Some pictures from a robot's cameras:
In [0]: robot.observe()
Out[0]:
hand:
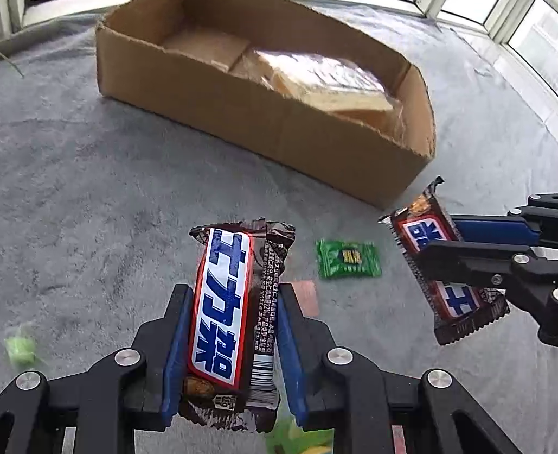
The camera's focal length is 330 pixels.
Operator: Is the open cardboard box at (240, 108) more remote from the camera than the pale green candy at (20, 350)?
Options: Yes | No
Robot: Yes
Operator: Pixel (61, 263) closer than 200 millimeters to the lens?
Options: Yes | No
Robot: Yes
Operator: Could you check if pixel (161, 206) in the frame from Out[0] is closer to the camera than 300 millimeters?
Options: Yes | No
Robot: Yes
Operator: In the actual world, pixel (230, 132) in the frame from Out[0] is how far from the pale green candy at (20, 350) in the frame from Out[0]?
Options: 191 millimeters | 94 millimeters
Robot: 191 millimeters
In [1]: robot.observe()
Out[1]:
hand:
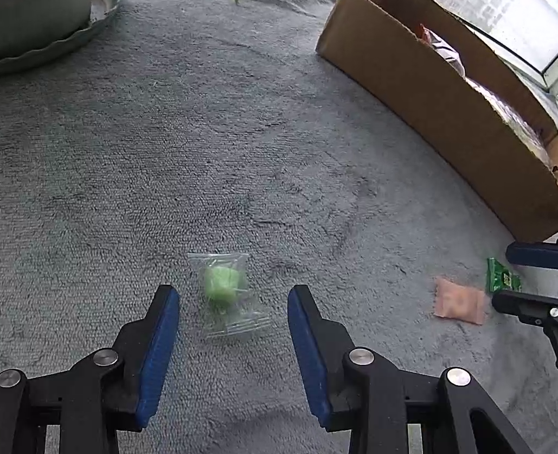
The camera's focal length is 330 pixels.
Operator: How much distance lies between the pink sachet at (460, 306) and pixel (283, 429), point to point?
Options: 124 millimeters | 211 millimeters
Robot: 124 millimeters
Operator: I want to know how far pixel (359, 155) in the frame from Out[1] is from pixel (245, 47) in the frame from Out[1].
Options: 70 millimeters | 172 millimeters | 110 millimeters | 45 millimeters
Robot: 110 millimeters
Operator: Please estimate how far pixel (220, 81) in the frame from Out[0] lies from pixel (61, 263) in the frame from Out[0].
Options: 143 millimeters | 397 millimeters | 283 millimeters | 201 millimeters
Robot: 143 millimeters
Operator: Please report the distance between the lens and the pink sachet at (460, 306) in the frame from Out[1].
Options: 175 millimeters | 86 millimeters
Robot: 175 millimeters
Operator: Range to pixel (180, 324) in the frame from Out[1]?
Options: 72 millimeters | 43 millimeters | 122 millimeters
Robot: 122 millimeters
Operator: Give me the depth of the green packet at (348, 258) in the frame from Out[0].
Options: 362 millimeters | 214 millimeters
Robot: 214 millimeters
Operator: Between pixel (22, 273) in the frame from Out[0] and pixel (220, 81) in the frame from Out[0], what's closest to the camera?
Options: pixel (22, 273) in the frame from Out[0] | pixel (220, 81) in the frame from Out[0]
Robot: pixel (22, 273) in the frame from Out[0]
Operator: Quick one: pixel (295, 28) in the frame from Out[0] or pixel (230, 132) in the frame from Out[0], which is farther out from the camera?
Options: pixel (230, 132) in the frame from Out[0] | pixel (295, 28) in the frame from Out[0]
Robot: pixel (295, 28) in the frame from Out[0]
